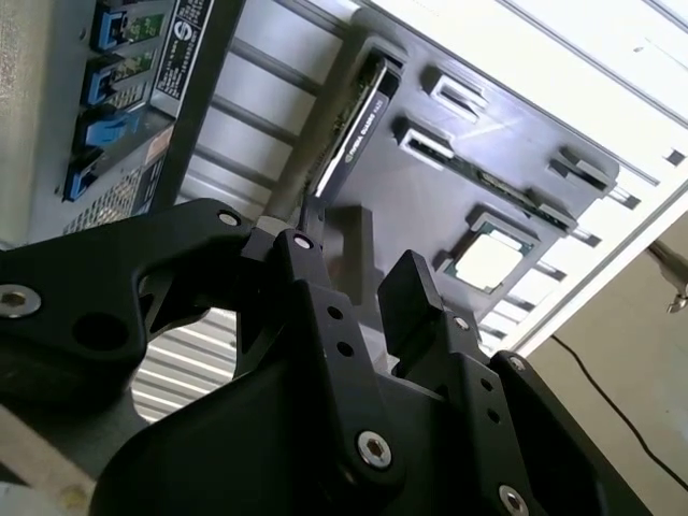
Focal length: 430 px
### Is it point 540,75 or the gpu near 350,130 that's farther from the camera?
point 540,75

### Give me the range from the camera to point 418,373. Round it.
Its depth is about 4 in.

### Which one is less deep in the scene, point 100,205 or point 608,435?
Point 100,205 is nearer.

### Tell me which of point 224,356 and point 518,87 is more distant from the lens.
Point 224,356, by depth.

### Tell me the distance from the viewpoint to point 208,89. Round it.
About 11 in.

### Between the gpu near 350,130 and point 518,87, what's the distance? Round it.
Best guess: 5 in.

